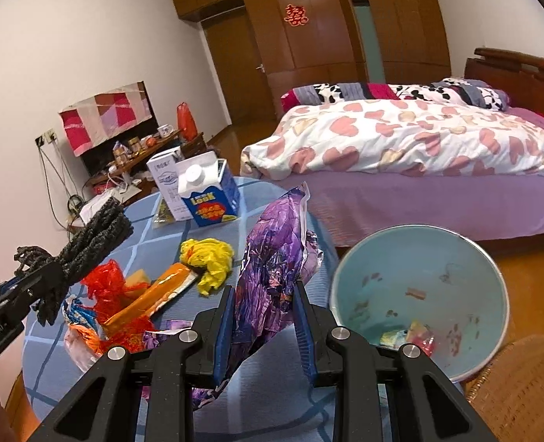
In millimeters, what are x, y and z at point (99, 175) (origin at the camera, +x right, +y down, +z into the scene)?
(-1218, -339, 1369)

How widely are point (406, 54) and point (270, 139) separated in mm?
3065

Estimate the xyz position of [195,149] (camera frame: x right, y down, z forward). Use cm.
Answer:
(-71.0, -67.6, 210.6)

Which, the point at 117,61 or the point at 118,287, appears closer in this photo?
the point at 118,287

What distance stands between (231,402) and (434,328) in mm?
354

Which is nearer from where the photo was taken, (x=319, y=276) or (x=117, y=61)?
(x=319, y=276)

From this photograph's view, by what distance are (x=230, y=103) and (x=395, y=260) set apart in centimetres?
410.6

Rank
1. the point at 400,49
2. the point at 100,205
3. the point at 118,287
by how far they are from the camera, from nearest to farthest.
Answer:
the point at 118,287 → the point at 100,205 → the point at 400,49

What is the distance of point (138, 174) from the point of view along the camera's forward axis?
58.60 inches

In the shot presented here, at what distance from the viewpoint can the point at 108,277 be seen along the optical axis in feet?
0.771

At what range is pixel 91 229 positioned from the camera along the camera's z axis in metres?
0.152

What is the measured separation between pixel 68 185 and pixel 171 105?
1681 mm

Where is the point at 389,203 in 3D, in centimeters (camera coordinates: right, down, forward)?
(40.2, -6.3, 75.5)

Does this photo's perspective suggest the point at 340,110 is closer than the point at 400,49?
Yes

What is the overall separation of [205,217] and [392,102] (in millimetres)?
1234

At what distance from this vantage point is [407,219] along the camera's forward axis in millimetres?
769

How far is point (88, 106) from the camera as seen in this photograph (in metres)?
1.188

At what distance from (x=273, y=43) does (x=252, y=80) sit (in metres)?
0.901

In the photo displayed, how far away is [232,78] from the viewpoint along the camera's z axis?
3455mm

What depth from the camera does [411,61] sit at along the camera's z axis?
2337 mm

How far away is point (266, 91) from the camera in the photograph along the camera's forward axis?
3468mm

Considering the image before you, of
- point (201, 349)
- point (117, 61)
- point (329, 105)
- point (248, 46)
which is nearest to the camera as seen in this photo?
point (201, 349)

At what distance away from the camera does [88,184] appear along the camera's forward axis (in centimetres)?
137.6
